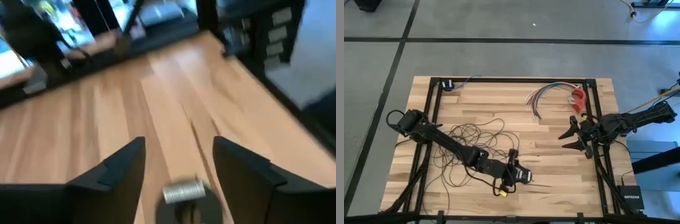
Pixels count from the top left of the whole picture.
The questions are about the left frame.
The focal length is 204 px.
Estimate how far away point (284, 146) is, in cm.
25.2
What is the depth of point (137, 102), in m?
0.377
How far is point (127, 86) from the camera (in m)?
0.416
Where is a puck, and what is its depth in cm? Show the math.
Position in the image: (188, 198)
Opposite edges: (158, 201), (220, 201)
Size in the image = 220 - 158 = 62 px
True size ≈ 7.3 cm
Distance = focal length · true size / size in the image = 204 · 7.3 / 62 = 24.0 cm
